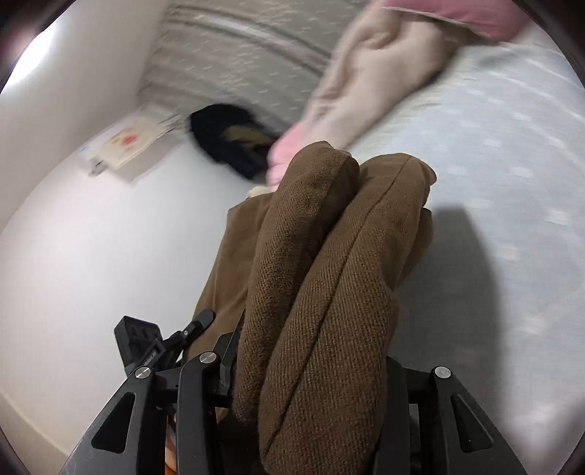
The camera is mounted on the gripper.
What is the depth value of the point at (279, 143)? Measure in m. Roughly 1.254 m
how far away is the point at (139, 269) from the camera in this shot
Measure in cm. Roughly 132.3 cm
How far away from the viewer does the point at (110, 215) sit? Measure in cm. Roughly 133.1 cm
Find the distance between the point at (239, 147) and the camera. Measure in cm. Roughly 195.4 cm
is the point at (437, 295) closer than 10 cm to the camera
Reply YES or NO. NO
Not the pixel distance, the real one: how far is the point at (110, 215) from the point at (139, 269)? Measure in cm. Roughly 55.9 cm
